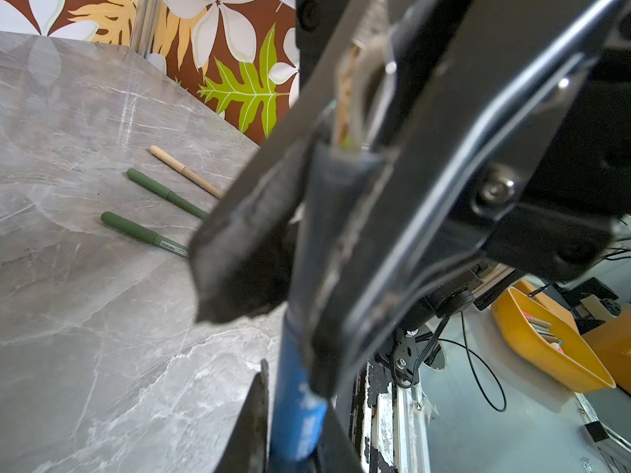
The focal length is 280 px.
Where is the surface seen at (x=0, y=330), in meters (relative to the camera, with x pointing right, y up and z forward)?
(-0.232, -0.065, 0.182)

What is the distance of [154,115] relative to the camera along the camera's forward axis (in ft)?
1.600

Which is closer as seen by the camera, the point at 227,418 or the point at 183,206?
the point at 227,418

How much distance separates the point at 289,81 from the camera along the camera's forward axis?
0.635m

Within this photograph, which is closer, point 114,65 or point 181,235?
point 181,235

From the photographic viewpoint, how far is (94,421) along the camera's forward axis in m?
0.185

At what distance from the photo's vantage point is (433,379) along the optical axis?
441mm

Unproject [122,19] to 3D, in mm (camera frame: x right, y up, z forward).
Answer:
(-440, 463, 585)

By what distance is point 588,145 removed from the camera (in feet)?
0.244

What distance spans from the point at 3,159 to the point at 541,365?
959mm

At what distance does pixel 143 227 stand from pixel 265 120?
1.515ft

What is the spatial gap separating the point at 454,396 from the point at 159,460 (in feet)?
1.345

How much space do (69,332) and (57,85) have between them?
400 millimetres

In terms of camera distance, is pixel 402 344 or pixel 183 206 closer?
pixel 183 206

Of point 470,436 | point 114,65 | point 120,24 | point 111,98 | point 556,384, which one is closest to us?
point 470,436

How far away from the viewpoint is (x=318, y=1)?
3.12 inches

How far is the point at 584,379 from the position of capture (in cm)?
65.8

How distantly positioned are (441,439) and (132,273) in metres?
0.411

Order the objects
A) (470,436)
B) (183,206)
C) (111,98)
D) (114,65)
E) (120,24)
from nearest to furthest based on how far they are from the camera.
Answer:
(183,206) < (470,436) < (111,98) < (114,65) < (120,24)

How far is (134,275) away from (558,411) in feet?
2.569

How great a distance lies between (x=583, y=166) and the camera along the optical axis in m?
0.077

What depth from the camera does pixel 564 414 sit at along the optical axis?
61.2 cm

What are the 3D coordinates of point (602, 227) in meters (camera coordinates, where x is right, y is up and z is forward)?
(0.070, 0.002, 0.078)
